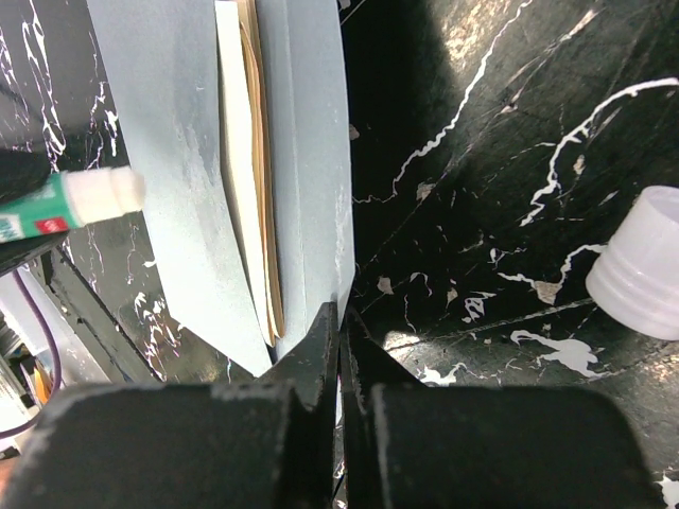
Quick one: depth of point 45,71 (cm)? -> about 23 centimetres
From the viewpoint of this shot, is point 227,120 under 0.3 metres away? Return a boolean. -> true
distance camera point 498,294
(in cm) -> about 11 centimetres
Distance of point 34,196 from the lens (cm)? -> about 13 centimetres
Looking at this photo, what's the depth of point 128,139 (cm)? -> about 20 centimetres
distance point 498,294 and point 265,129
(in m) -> about 0.09 metres
